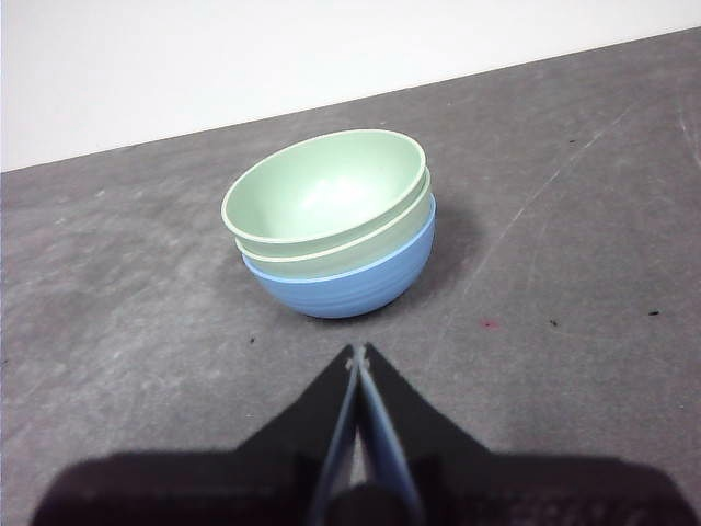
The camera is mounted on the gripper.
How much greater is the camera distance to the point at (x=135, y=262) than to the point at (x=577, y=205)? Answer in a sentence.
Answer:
From the viewpoint, the point at (x=135, y=262) is farther than the point at (x=577, y=205) by approximately 4.1 inches.
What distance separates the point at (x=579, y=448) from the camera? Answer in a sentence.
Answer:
The picture puts the point at (x=579, y=448) at a depth of 8.9 inches.
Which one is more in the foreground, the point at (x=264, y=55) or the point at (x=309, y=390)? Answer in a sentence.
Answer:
Of the point at (x=264, y=55) and the point at (x=309, y=390), the one in front from the camera's view is the point at (x=309, y=390).
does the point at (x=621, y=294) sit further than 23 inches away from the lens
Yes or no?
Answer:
No
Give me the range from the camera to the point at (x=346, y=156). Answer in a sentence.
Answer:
Relative to the camera, the point at (x=346, y=156) sits at a depth of 14.5 inches.
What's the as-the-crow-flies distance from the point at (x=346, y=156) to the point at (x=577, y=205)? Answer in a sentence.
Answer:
A string stretched from the point at (x=346, y=156) to the point at (x=577, y=205) would measure 7.1 inches.
